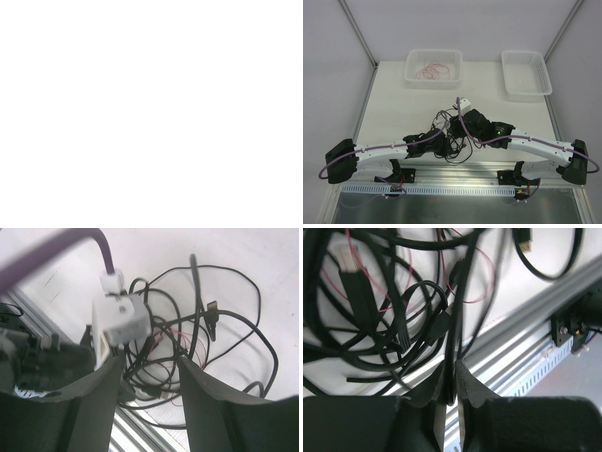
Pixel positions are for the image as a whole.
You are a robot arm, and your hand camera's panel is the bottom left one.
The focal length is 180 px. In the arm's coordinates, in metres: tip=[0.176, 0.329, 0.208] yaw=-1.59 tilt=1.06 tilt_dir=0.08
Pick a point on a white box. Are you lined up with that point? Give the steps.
White box: at (120, 323)
Where the gripper would land if lowered straight down: (169, 367)
Error right in the image ≈ -0.023 m
Error up in the image ≈ 0.033 m
Image right, in the arm's axes = (cos(yaw), sin(yaw)) = (cos(-1.59), sin(-1.59)) = (-0.019, -1.000)
Image up, in the arm's axes = (-sin(yaw), cos(yaw)) = (1.000, -0.019)
Move = error right × image right + error up × image up = -0.023 × (-0.019, -1.000) + 0.033 × (1.000, -0.019) = (0.033, 0.022) m
Goal = tip + move = (0.176, 0.329) + (0.033, 0.022) = (0.209, 0.351) m
Length of the move = √(0.033² + 0.022²) = 0.040 m
Lined up (within 0.02 m)? 0.040 ≥ 0.02, so no
